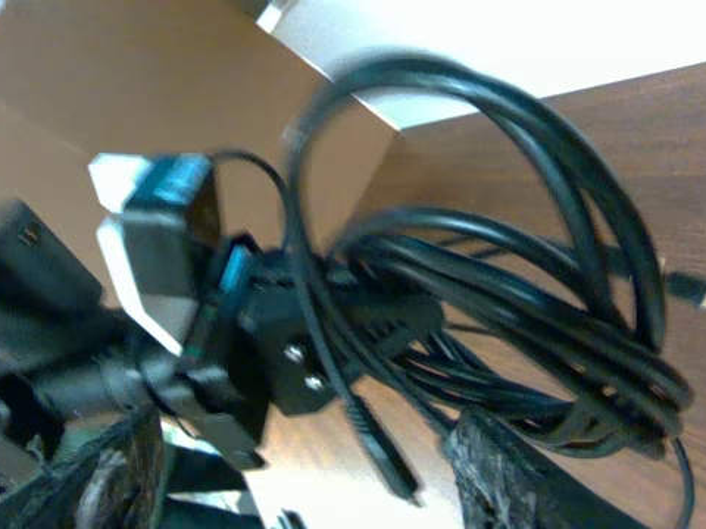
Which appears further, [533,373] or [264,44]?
[264,44]

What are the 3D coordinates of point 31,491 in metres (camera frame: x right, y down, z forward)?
(-0.041, 0.029, 0.057)

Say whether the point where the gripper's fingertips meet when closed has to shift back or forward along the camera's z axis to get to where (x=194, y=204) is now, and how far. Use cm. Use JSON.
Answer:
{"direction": "forward", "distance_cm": 7.0}

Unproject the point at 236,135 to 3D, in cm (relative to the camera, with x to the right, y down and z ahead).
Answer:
(-24.7, -27.1, 98.5)

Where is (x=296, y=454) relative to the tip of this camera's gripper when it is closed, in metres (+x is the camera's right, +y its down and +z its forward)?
(-0.088, 0.290, 0.714)

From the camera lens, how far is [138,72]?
2.920 ft

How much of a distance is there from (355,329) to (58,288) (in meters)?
0.14

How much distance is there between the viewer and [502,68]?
73.8 centimetres

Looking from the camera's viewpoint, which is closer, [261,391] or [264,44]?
[261,391]

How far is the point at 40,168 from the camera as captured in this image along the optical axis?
2.738ft

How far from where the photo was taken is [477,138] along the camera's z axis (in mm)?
845

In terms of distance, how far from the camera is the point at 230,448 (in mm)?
192

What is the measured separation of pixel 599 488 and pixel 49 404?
43.0cm

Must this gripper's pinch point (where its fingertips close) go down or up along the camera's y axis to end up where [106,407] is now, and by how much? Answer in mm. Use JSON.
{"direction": "down", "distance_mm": 34}

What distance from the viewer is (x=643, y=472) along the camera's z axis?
407 millimetres

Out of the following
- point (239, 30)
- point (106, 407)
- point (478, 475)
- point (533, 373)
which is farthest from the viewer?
point (239, 30)

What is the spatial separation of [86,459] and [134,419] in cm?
1.4

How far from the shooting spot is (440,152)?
926 mm

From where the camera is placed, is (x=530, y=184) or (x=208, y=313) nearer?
(x=208, y=313)

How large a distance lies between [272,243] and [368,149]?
1.031 ft

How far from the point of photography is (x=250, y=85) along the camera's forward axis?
988mm

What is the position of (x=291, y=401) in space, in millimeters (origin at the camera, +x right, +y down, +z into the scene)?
(-27, 61, 211)

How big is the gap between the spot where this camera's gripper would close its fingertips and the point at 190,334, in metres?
0.11

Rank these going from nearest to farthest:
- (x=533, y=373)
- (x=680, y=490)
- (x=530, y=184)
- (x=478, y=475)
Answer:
(x=478, y=475), (x=680, y=490), (x=533, y=373), (x=530, y=184)

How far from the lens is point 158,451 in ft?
0.29

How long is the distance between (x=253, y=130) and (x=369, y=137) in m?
0.27

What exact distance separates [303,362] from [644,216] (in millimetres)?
467
